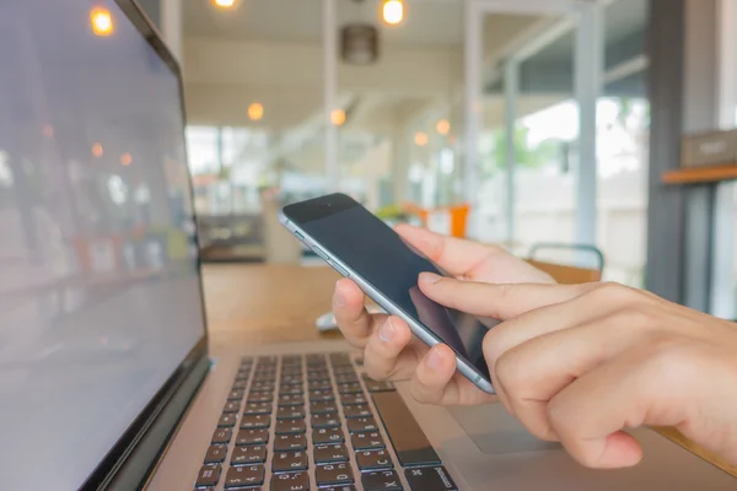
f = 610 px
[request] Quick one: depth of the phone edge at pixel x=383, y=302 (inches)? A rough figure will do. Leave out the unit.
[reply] 11
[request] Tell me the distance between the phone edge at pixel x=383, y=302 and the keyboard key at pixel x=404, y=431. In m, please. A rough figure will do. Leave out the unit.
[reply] 0.06
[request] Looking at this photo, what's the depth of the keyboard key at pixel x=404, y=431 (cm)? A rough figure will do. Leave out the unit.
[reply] 26
